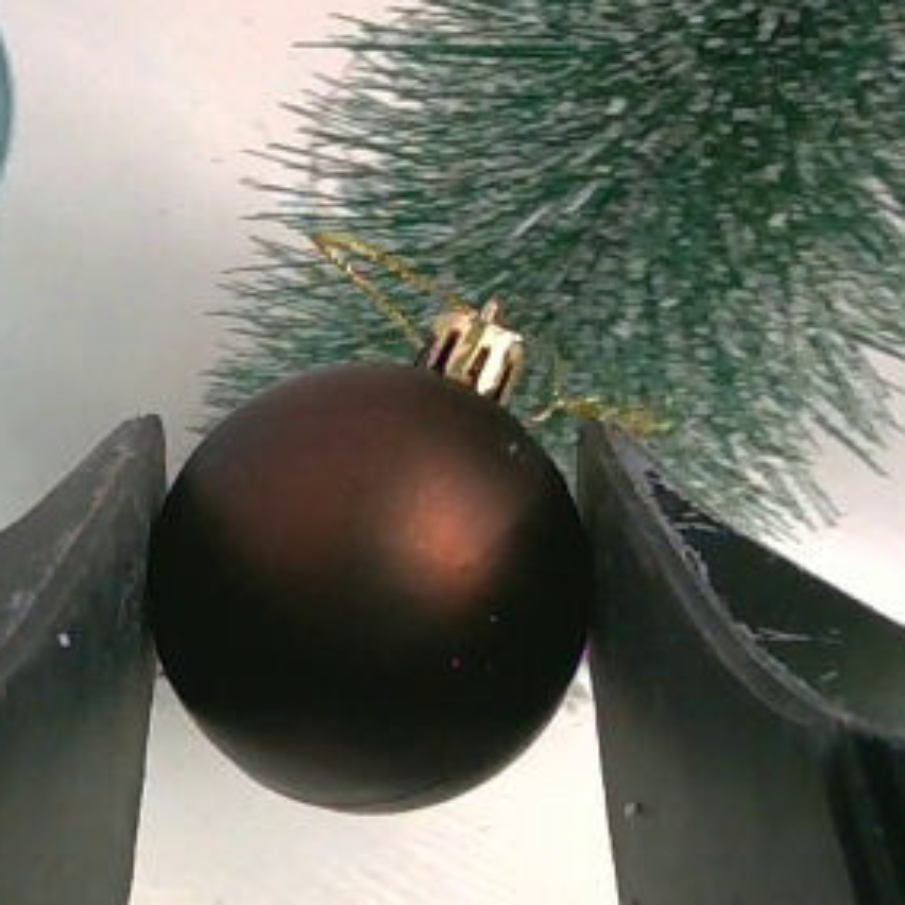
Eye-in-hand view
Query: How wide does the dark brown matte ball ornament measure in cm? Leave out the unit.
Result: 4.5
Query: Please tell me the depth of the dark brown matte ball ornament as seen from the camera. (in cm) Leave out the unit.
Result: 11.9
